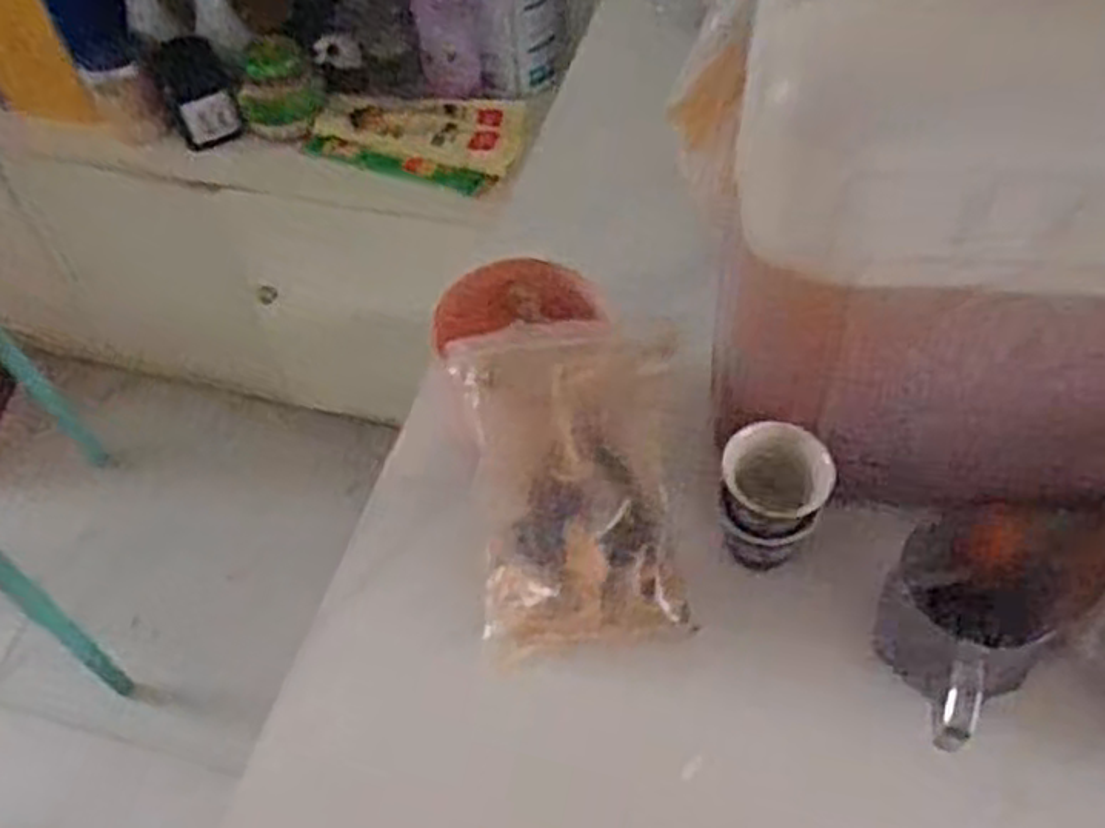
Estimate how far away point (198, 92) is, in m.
1.18
